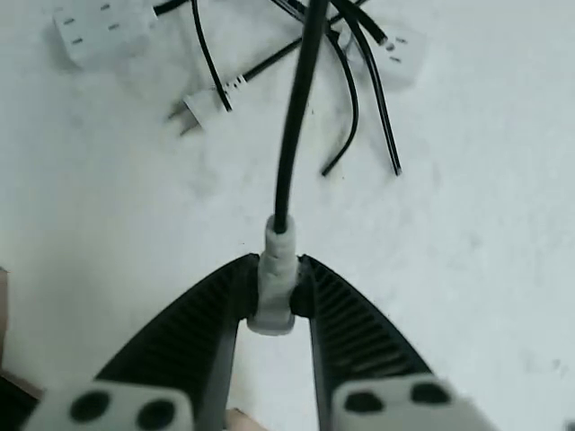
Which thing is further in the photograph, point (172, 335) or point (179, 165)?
point (179, 165)

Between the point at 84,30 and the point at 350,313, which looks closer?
the point at 350,313

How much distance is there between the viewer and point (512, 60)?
275mm

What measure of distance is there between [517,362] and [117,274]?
0.268m

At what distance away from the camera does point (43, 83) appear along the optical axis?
256 mm

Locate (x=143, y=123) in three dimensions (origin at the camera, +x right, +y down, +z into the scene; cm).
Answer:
(-8.8, -5.5, 25.8)

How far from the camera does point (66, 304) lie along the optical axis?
10.00 inches

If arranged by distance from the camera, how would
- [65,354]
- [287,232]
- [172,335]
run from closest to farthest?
[172,335]
[287,232]
[65,354]

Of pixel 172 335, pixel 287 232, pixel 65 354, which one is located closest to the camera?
pixel 172 335

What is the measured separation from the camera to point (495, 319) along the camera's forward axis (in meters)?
0.272

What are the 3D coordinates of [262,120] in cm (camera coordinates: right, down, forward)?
(-1.3, -5.8, 26.3)

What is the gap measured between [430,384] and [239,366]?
20.3 cm

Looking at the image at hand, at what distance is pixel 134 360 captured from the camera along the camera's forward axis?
0.282ft

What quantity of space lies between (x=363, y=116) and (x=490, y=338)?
0.169 meters

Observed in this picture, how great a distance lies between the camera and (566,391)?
274mm

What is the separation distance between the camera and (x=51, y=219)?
0.254 metres

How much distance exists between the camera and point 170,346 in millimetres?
91

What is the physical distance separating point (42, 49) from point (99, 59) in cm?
3.6

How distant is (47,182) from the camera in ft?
0.834

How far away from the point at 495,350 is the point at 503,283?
4.5 centimetres

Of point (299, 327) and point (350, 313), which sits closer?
point (350, 313)

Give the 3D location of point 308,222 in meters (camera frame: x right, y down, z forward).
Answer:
(0.017, 0.008, 0.265)
